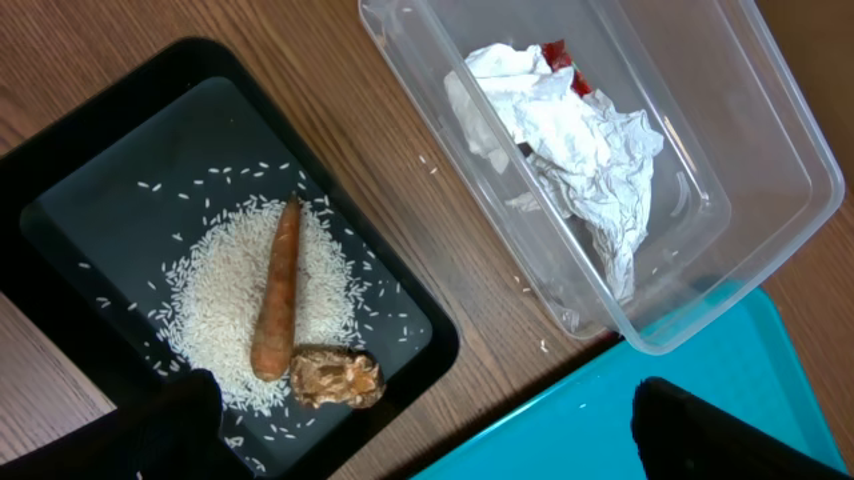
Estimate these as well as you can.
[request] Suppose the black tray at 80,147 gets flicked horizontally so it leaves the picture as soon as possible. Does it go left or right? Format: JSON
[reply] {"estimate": "left"}
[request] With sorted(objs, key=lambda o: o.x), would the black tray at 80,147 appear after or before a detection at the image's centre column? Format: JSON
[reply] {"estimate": "before"}
